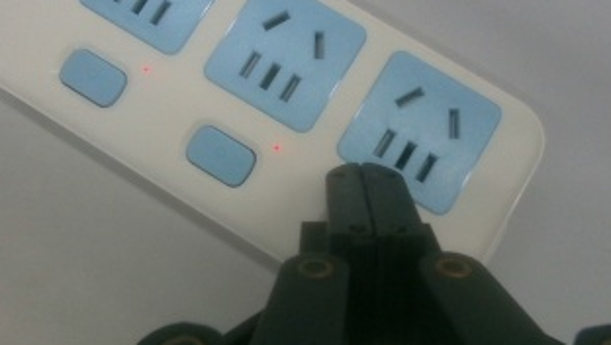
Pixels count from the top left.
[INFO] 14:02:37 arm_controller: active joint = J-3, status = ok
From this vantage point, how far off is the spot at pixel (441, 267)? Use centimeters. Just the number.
7.1
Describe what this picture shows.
A dark gripper with closed fingers is over a white power strip with blue sockets and blue buttons, lying on a plain grey surface.
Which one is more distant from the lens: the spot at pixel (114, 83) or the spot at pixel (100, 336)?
spot at pixel (100, 336)
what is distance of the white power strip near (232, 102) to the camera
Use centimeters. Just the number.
11.5
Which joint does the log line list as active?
J-3
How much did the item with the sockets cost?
Can't tell from the photo.
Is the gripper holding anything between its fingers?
No, the gripper's fingers are closed together with nothing visible between them.
